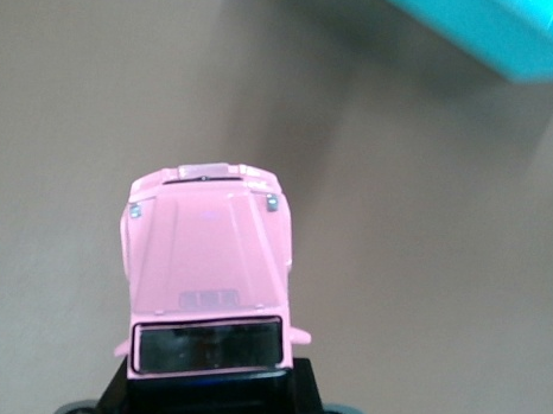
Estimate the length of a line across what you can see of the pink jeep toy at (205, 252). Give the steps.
Actual size ≈ 6.4 cm
Edges: (198, 165), (215, 373)
Size in the image = √((215 - 198)² + (373 - 165)²) = 209 px
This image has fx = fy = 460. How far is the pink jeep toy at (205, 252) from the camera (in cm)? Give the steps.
Distance from the camera = focal length · actual size / size in the image = 460 · 6.4 / 209 = 14.1 cm
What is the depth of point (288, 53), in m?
0.402
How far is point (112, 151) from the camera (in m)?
0.386
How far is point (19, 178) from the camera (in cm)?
37.5
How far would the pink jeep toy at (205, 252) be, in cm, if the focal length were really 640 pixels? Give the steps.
Distance from the camera = focal length · actual size / size in the image = 640 · 6.4 / 209 = 19.6 cm
